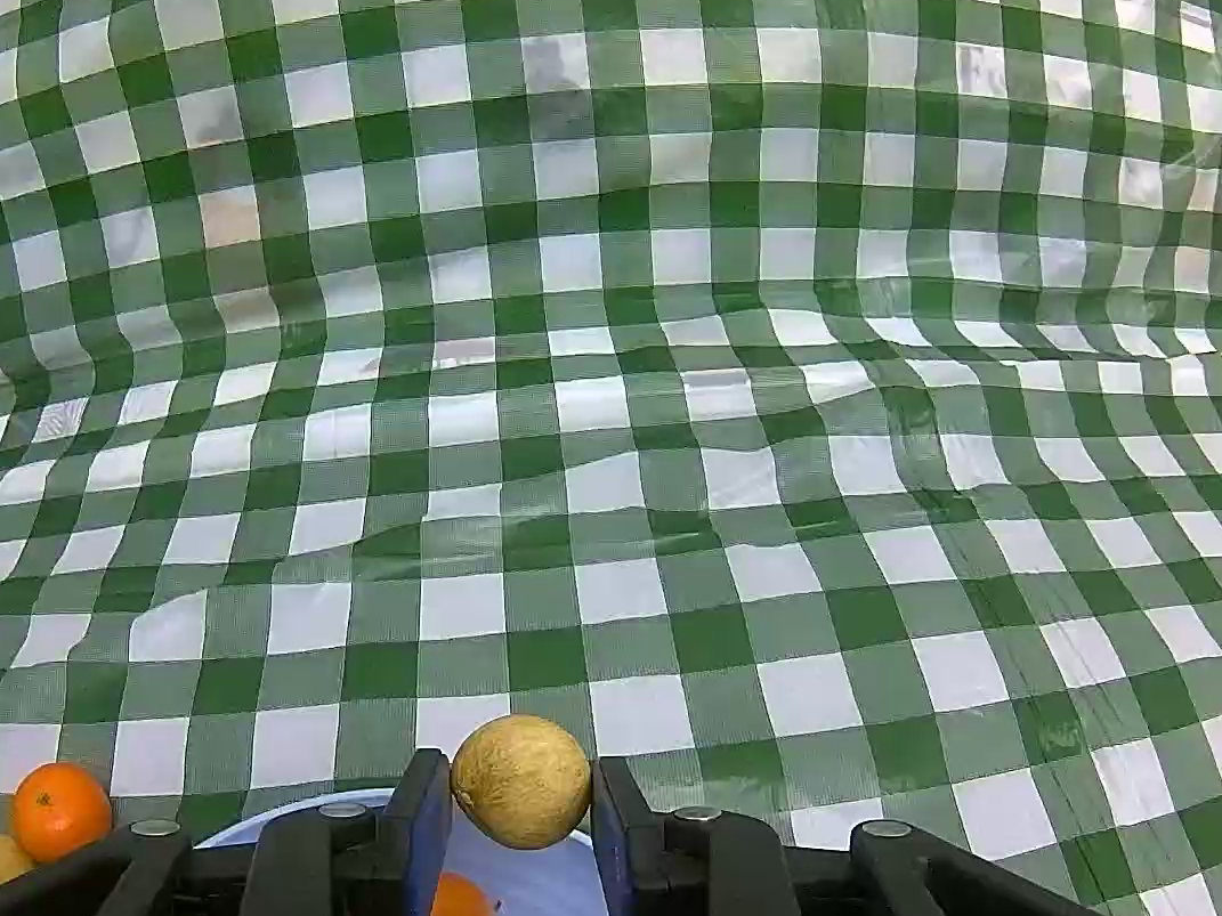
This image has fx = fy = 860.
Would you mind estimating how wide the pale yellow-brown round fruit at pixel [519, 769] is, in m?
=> Roughly 0.02 metres.
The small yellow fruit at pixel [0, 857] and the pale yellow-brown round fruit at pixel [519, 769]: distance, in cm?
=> Just about 23 centimetres.
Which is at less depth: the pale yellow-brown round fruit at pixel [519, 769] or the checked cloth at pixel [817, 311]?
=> That would be the pale yellow-brown round fruit.
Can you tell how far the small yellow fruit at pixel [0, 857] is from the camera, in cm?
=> Estimated at 25 centimetres.
